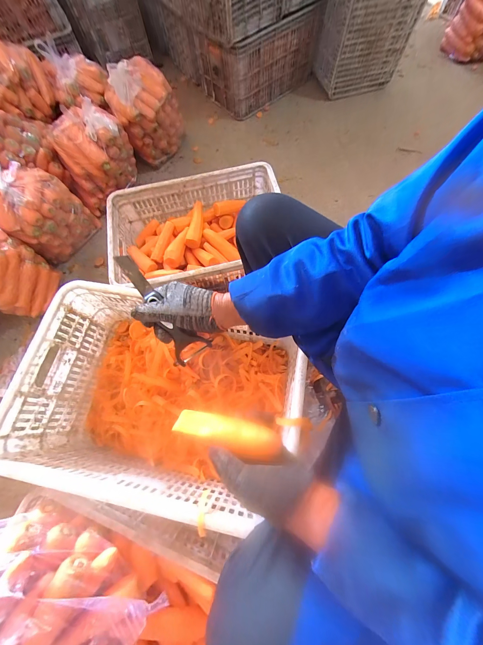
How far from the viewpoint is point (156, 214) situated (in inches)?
34.51

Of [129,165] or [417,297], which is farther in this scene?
[129,165]

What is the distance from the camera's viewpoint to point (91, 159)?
926 millimetres

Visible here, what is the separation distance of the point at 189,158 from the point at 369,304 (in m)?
1.283

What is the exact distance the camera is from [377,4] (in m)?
1.028

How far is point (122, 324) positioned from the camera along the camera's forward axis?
821 mm

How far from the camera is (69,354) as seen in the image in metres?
0.654

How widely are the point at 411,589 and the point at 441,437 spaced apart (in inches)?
6.23

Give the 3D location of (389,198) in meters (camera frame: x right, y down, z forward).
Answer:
(0.166, -0.138, 0.278)

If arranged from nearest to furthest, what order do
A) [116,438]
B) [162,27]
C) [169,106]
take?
[116,438] < [169,106] < [162,27]

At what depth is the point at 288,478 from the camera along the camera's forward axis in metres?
0.291

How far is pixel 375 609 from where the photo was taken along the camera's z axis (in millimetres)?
233

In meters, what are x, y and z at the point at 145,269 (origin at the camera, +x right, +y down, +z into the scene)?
(-0.301, -0.165, 0.778)

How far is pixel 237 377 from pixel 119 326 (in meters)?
0.431

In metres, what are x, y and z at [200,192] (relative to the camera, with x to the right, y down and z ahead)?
(-0.139, -0.433, 0.832)

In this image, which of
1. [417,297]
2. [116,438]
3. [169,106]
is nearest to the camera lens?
[417,297]

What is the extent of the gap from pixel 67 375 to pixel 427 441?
77.2 cm

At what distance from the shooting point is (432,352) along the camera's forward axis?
19.1cm

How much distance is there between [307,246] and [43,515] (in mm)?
667

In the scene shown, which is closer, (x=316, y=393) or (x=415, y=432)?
(x=415, y=432)

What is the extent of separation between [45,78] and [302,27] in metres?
1.200

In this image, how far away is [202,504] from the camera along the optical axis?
478 mm

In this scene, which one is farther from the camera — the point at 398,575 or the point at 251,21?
the point at 251,21
